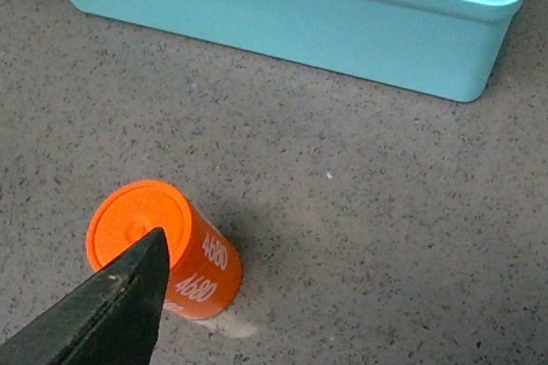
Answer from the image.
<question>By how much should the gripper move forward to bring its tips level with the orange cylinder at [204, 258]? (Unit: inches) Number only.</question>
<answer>3.8</answer>
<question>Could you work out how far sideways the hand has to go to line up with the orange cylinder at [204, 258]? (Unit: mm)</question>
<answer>left 65</answer>
